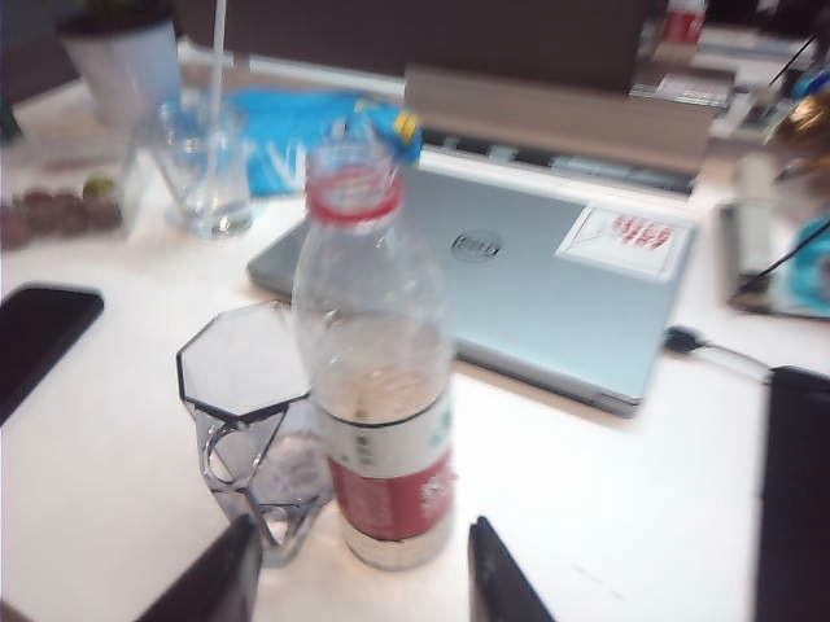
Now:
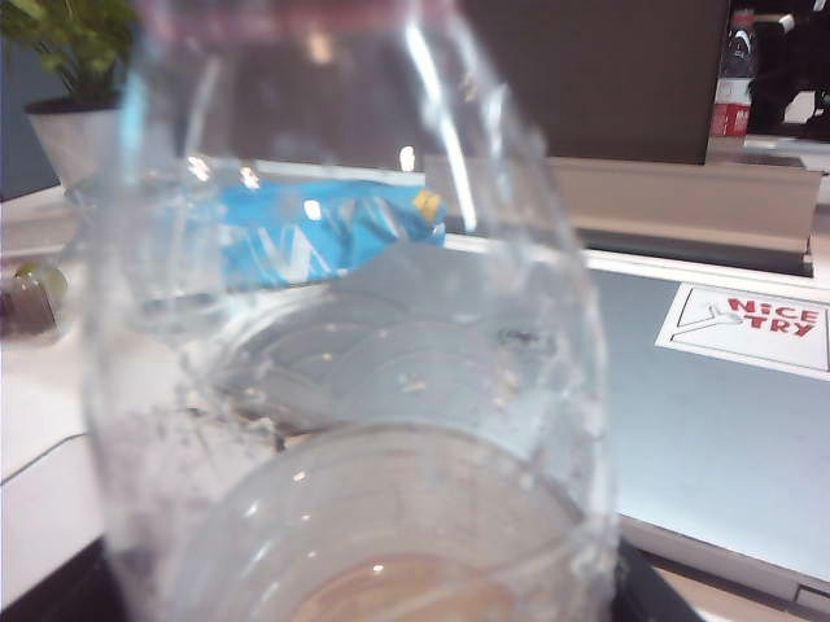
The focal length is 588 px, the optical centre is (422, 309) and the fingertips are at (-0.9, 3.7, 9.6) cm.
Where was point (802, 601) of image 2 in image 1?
[603, 402]
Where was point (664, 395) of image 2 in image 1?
[549, 290]
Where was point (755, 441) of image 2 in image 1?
[595, 319]
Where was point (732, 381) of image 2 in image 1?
[594, 281]
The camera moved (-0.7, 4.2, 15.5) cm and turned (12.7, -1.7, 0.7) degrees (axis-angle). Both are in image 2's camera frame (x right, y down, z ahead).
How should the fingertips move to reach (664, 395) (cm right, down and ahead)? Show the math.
In image 1: (549, 290)
Lens distortion: small
Corrected for the turn = (549, 290) rotated by (-12.7, 1.7, -0.7) degrees = (570, 420)
Shift in x = 570 - 664 = -94 px
Pixels from centre = 570 - 422 = 148 px
Depth = (focal length × move right - pixels from centre × move ahead) / shift = (588 × (-0.7) - 148 × 15.5) / (-94) = (-411.6 - 2294) / (-94) = -2705.6 / (-94) = 28.8 cm
Right of the camera = (x - centre x) × depth / focal length = (664 - 422) × 28.8 / 588 = 11.9 cm
Down from the camera = (y - centre y) × depth / focal length = (395 - 309) × 28.8 / 588 = 4.2 cm
Offset = (right, down, depth) - fingertips = (11.9, 4.2, 28.8) - (-0.9, 3.7, 9.6) = (12.8, 0.5, 19.2) cm
Would the fingertips close on that exact spot? no
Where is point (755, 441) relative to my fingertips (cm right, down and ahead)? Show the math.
In image 1: (595, 319)
Lens distortion: small
Corrected for the turn = (595, 319) rotated by (-12.7, 1.7, -0.7) degrees = (620, 450)
Shift in x = 620 - 755 = -135 px
Pixels from centre = 620 - 422 = 198 px
Depth = (focal length × move right - pixels from centre × move ahead) / shift = (588 × (-0.7) - 198 × 15.5) / (-135) = (-411.6 - 3069) / (-135) = -3480.6 / (-135) = 25.8 cm
Right of the camera = (x - centre x) × depth / focal length = (755 - 422) × 25.8 / 588 = 14.6 cm
Down from the camera = (y - centre y) × depth / focal length = (441 - 309) × 25.8 / 588 = 5.8 cm
Offset = (right, down, depth) - fingertips = (14.6, 5.8, 25.8) - (-0.9, 3.7, 9.6) = (15.5, 2.1, 16.2) cm
Would the fingertips close on that exact spot? no
